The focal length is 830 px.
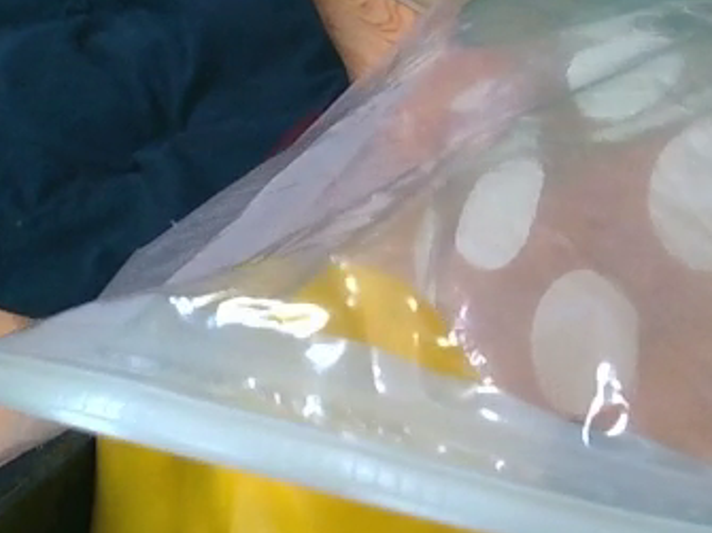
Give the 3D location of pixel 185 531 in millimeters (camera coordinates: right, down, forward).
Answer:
(-23, 35, 108)

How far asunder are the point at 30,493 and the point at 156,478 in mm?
16

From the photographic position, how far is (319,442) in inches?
3.64

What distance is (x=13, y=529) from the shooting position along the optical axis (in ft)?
0.34

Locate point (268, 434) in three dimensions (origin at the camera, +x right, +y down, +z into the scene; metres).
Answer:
(-0.010, 0.019, 0.092)

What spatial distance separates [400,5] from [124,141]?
159 millimetres

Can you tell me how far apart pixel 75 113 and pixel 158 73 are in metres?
0.05

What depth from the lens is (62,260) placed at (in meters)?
0.40

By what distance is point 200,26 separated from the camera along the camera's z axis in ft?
1.38

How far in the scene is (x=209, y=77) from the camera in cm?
42.2

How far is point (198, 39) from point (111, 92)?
51 millimetres

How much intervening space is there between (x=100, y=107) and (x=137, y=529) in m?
0.34

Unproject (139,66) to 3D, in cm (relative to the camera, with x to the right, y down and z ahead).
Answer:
(-10.9, -10.0, 42.7)

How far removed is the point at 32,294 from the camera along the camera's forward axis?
0.40 meters

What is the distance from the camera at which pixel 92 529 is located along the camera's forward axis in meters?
0.12

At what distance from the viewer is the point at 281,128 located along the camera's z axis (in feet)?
1.30

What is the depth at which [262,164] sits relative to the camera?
389 millimetres
